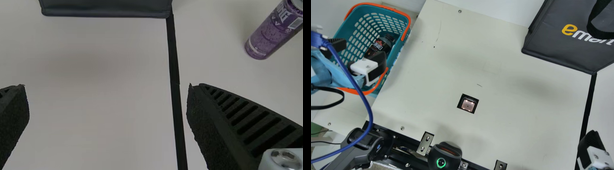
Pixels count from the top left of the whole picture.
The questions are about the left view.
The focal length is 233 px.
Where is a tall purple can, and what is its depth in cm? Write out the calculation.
Position in the image: (274, 32)
Edges: (272, 11), (292, 36)
Apparent size = √((292 − 272)² + (36 − 11)²) = 32 px
Actual size ≈ 5.7 cm
Distance from the camera = focal length × actual size / apparent size = 233 × 5.7 / 32 = 41.5 cm
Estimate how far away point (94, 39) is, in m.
0.515
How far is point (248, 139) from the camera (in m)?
0.076
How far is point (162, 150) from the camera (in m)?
0.418
